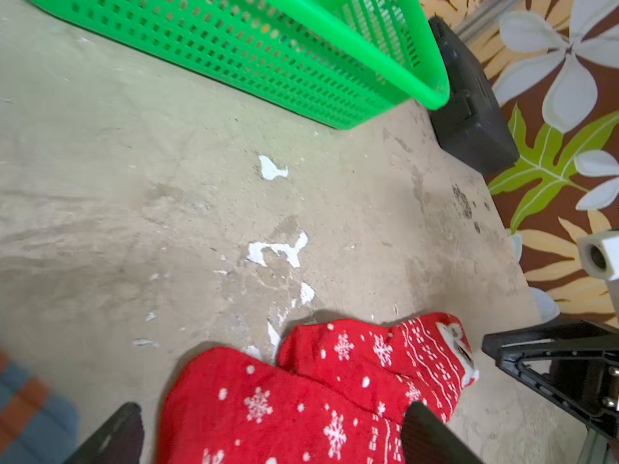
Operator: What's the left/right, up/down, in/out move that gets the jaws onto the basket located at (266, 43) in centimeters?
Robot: 0.7 cm left, then 10.1 cm up, then 18.5 cm forward
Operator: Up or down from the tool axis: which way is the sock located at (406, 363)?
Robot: down
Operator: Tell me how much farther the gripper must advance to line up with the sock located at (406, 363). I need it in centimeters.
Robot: approx. 13.4 cm
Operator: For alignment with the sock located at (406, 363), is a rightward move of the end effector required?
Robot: yes
